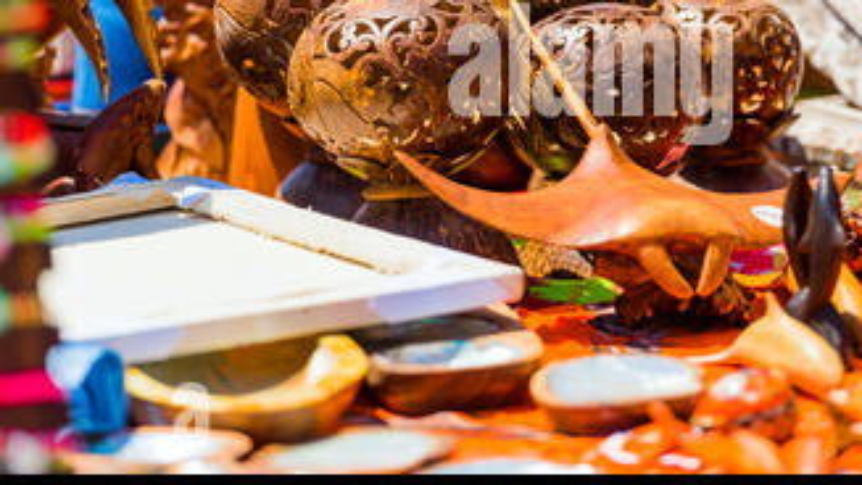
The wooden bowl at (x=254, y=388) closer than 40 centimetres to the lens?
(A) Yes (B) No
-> B
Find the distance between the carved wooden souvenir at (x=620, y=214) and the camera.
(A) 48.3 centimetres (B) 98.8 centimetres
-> B
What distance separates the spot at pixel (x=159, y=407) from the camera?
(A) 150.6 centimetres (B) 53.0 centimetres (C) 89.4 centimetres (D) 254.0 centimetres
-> C
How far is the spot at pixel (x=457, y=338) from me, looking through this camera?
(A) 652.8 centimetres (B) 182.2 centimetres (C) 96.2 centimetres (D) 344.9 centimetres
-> C
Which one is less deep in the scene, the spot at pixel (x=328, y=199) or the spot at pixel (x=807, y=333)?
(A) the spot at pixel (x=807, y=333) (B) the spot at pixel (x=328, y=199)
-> A
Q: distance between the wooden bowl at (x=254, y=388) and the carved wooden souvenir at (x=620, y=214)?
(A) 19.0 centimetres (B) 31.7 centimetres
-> A
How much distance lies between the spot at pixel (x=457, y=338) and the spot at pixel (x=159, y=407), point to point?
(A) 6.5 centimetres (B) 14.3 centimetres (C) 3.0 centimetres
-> B
